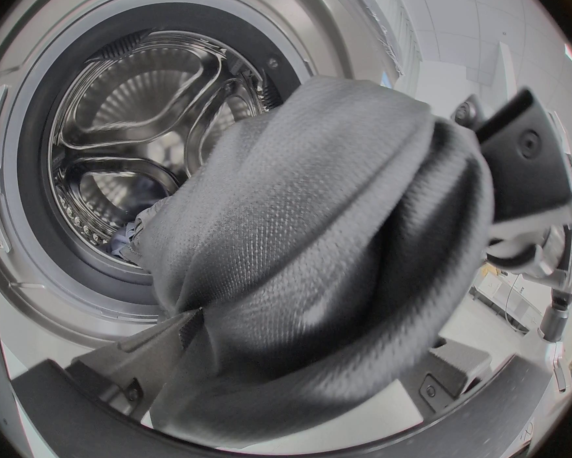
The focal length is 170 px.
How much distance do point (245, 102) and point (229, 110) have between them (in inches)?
2.16

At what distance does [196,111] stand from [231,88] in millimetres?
114

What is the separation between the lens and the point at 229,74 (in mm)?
301

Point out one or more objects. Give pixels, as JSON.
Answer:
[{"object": "garment", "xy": [318, 249]}]

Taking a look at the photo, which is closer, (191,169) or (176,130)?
(176,130)

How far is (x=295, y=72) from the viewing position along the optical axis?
0.123 meters

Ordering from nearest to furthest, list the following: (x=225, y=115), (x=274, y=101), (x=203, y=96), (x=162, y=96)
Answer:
1. (x=274, y=101)
2. (x=162, y=96)
3. (x=203, y=96)
4. (x=225, y=115)

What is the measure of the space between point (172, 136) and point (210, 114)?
3.90 inches

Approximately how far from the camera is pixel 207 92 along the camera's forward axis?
0.952ft

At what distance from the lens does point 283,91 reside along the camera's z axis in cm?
15.7

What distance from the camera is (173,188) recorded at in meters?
0.336

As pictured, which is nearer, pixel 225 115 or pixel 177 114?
pixel 177 114

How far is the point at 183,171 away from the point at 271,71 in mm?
292

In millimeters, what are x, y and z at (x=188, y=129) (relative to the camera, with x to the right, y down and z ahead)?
(-206, -212, 293)

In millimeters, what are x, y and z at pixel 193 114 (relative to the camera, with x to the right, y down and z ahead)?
(-195, -245, 288)

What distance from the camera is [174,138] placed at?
28.4 centimetres

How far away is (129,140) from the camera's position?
0.232m

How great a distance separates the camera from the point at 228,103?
1.142 ft
